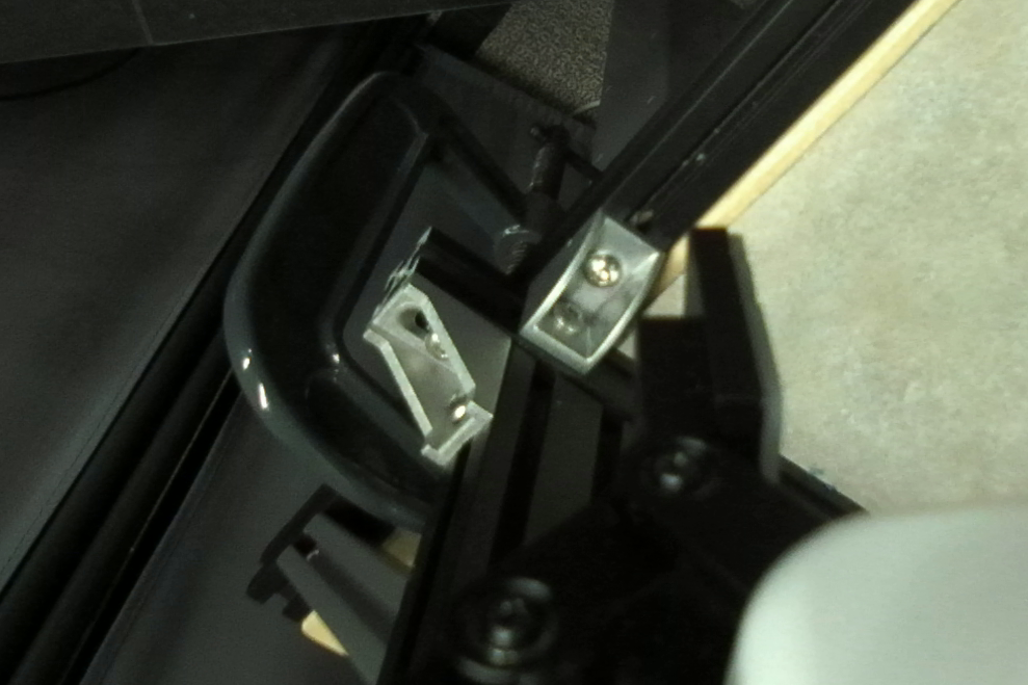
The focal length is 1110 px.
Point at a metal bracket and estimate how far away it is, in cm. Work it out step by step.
Location: (596, 281)
Endpoints: (546, 354), (633, 232)
Size in the image = √((633 − 546)² + (354 − 232)²) = 150 px
Real size ≈ 3.5 cm
Depth = focal length × real size / size in the image = 1110 × 3.5 / 150 = 25.9 cm
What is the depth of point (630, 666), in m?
0.102
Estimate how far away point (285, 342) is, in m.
0.276
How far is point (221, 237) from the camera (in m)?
0.786
